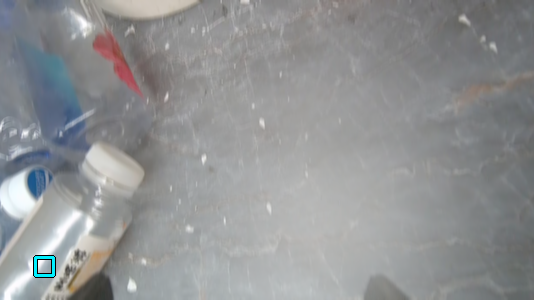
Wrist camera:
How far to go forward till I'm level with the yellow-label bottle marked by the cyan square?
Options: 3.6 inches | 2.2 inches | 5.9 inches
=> 2.2 inches
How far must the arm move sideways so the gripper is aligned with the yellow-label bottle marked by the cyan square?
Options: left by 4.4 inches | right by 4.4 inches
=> left by 4.4 inches
